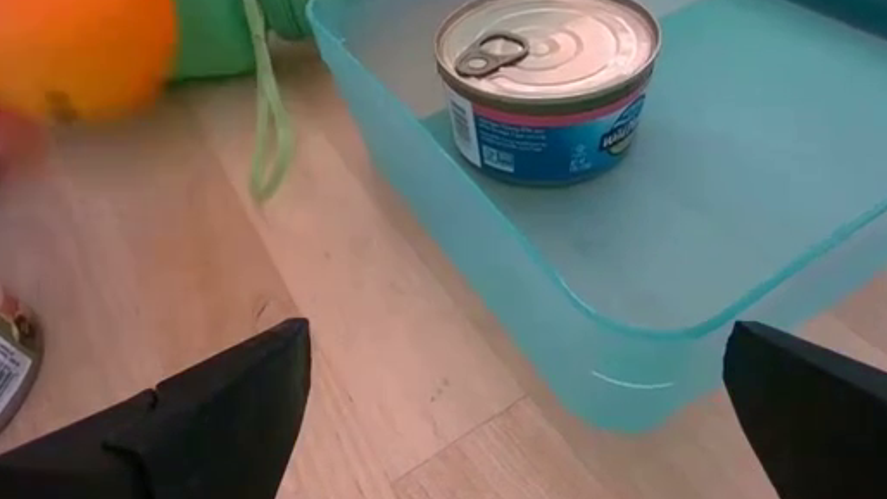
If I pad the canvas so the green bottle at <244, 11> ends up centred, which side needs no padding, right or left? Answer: right
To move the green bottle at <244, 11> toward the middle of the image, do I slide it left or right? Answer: right
